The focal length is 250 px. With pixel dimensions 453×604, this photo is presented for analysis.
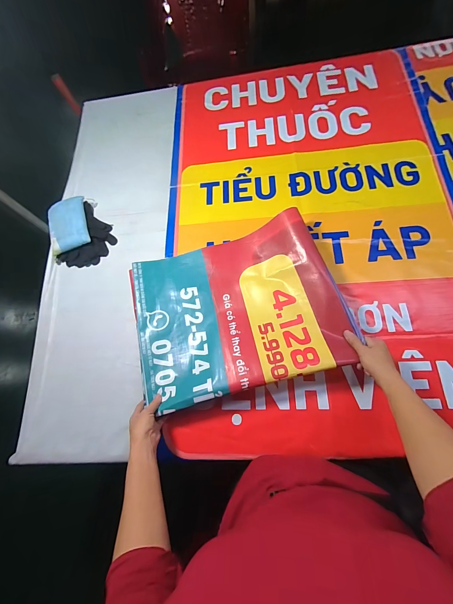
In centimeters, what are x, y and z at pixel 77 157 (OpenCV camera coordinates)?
(-52.6, -50.9, 89.7)

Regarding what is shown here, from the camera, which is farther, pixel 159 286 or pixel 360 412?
pixel 159 286

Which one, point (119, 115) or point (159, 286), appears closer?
point (159, 286)

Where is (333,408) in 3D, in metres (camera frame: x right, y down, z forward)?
(0.230, 0.228, 0.543)

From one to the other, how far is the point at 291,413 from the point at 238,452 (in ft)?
0.460

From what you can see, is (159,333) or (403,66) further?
(403,66)

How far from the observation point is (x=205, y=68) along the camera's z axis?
1537 millimetres

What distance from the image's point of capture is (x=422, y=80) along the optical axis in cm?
80.5

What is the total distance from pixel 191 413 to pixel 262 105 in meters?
0.989

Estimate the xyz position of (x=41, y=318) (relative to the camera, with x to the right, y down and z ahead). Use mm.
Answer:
(-509, 44, 703)

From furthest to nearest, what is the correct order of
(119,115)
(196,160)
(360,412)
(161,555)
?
1. (119,115)
2. (196,160)
3. (360,412)
4. (161,555)

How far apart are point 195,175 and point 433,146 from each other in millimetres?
698

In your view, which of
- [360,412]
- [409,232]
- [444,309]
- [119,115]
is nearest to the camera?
[360,412]

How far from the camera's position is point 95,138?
89.6cm

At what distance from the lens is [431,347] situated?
1.835 ft

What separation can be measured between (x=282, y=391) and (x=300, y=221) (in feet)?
1.337

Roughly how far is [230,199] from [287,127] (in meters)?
0.318

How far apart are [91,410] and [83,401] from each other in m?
0.029

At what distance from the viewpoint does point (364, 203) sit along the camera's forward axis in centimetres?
69.3

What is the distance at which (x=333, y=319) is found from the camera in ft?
1.810

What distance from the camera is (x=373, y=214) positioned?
680mm

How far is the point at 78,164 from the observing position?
0.878 meters

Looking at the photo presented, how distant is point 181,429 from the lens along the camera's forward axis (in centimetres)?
56.0
